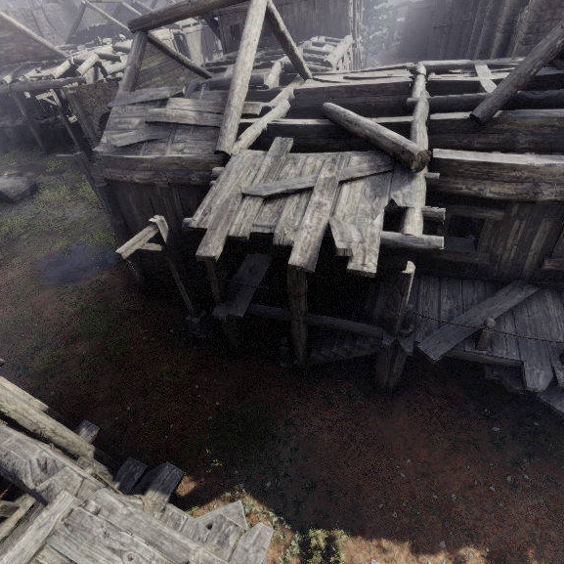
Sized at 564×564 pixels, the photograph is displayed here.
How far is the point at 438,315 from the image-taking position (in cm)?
762

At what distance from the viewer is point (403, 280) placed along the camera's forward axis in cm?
638

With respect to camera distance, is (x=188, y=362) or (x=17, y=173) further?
(x=17, y=173)

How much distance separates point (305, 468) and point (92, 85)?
24598mm

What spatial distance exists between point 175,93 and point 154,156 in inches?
84.1

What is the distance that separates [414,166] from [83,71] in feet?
84.0

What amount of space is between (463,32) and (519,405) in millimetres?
32791

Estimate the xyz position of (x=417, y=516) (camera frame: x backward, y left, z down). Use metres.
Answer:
(-6.77, -2.99, 5.18)

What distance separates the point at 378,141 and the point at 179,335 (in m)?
8.79

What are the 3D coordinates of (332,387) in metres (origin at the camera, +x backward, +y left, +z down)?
(-9.23, -1.50, 3.16)

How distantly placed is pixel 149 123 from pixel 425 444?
11774 millimetres

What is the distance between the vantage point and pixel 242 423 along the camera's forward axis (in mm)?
8231

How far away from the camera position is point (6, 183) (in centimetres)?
2100

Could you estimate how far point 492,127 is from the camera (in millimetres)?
8234

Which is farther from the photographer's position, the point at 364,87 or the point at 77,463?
the point at 364,87

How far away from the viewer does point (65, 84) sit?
872 inches

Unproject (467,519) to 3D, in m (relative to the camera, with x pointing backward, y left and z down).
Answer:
(-6.62, -3.98, 5.11)

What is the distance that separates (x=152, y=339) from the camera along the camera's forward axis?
36.8ft

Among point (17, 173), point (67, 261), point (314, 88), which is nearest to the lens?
point (314, 88)

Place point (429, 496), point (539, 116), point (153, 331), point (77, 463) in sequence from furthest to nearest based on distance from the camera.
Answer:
point (153, 331)
point (539, 116)
point (429, 496)
point (77, 463)

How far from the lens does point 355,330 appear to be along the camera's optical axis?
7655 mm

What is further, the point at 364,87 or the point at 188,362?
the point at 364,87

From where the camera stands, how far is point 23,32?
22806 mm
